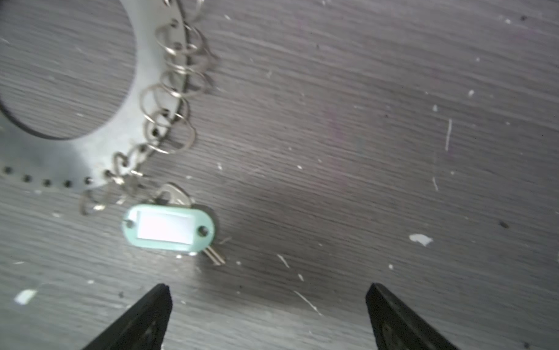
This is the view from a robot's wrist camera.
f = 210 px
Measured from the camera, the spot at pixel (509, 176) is 0.123 m away.
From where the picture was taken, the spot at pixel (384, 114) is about 0.118 m away.
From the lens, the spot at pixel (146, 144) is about 0.111 m away.
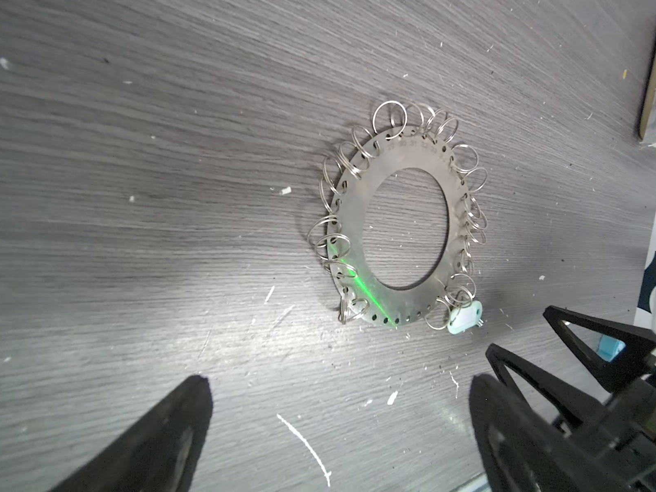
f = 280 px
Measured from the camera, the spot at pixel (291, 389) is 0.182 m away.
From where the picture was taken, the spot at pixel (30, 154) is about 0.110 m away.
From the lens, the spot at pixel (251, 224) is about 0.153 m away.
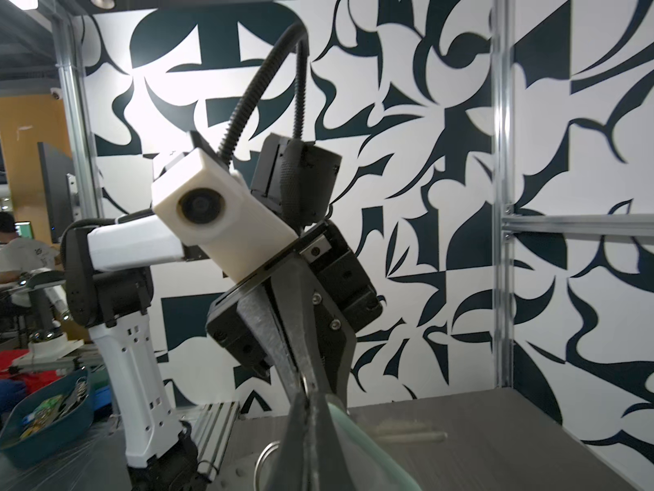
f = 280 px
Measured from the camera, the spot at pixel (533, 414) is 0.645 m away.
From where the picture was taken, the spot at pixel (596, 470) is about 0.513 m away.
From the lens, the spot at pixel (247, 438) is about 0.610 m away.
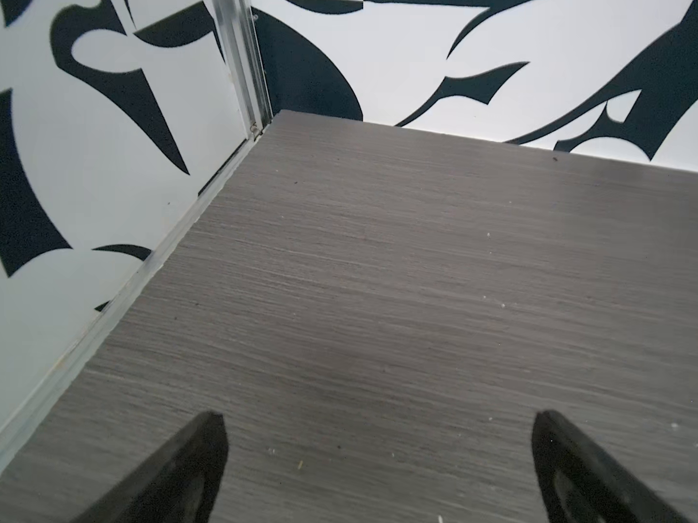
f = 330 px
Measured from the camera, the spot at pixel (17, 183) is 0.249 m away.
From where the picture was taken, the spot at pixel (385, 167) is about 0.370 m away.
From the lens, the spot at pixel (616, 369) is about 0.218 m away.
